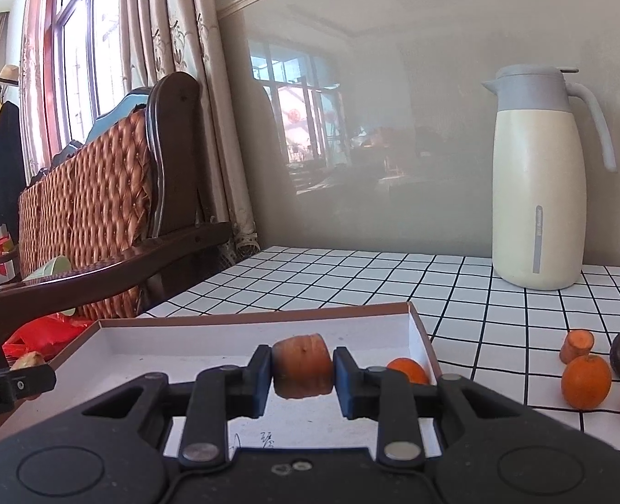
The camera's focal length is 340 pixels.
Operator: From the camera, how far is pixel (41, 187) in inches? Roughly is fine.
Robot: 43 inches
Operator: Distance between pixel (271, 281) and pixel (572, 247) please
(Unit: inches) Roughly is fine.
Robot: 16 inches
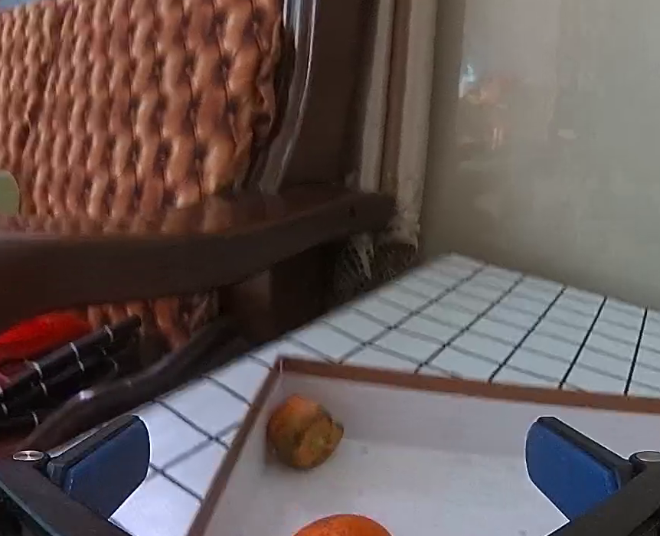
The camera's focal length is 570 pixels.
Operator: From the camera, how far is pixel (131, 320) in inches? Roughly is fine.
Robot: 23 inches
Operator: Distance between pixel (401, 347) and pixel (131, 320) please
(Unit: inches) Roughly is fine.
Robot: 13 inches
